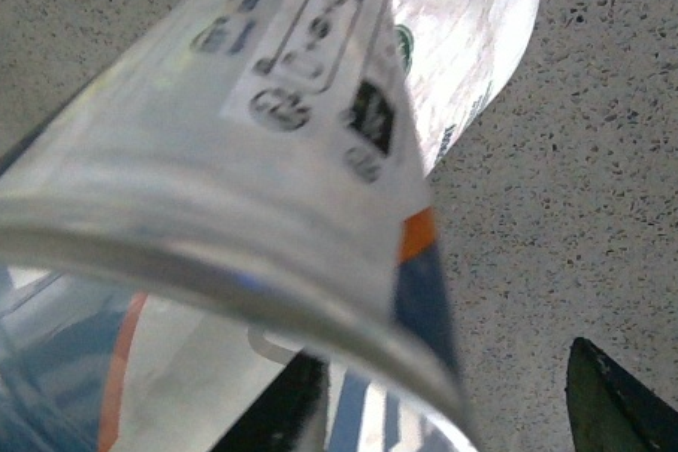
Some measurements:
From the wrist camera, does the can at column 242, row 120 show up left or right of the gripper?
left
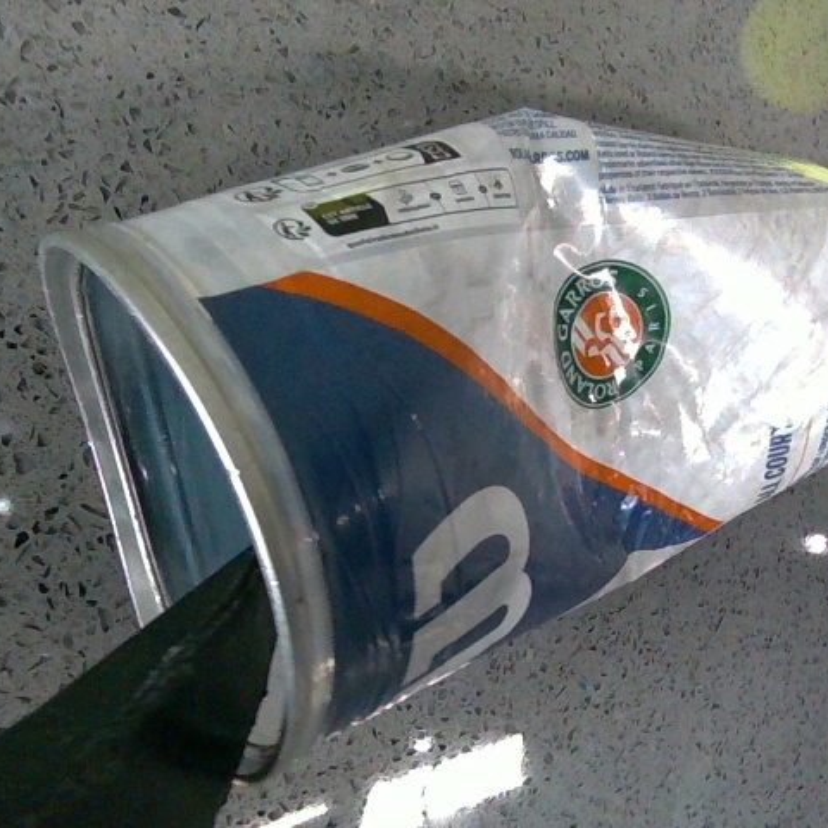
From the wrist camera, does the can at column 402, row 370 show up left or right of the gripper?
left
